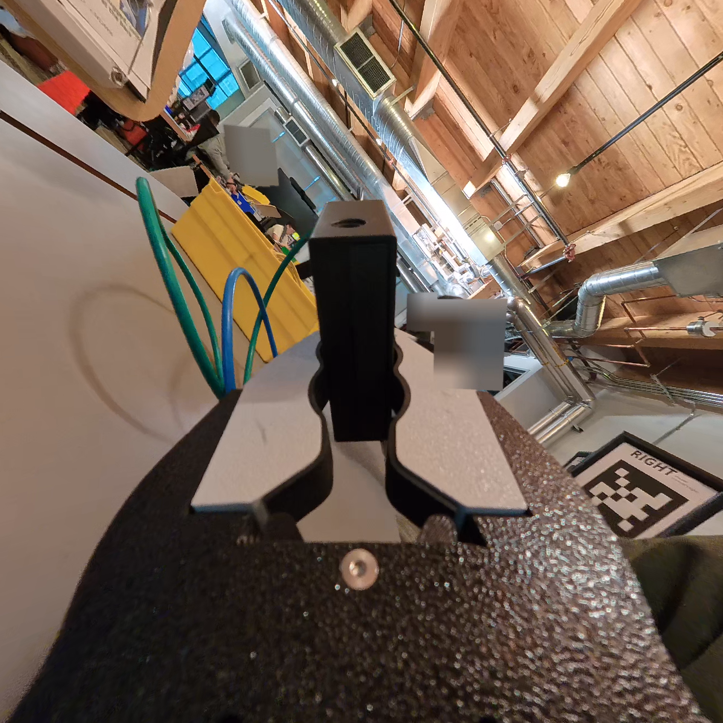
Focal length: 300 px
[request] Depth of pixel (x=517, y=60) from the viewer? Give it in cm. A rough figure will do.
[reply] Around 267 cm.
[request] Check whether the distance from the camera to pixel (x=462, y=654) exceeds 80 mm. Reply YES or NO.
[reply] NO.
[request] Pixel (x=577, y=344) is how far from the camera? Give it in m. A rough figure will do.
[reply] Around 3.91 m.
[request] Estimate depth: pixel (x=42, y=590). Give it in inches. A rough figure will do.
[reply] Around 4 in.
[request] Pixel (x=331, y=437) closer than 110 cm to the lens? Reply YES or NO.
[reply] YES.
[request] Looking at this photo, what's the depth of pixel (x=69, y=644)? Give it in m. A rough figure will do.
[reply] Around 0.04 m.
